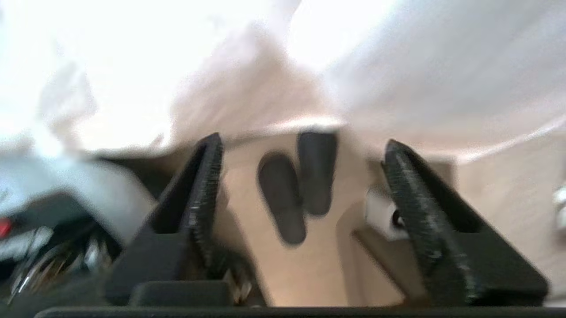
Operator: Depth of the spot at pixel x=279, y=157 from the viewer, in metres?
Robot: 0.788
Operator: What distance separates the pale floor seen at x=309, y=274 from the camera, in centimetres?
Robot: 90.6
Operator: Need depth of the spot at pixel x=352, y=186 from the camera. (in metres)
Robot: 0.829
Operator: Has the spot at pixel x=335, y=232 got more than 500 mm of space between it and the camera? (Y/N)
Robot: Y
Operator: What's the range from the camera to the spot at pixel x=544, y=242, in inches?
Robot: 13.2
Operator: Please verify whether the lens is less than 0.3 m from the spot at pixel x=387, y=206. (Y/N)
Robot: N
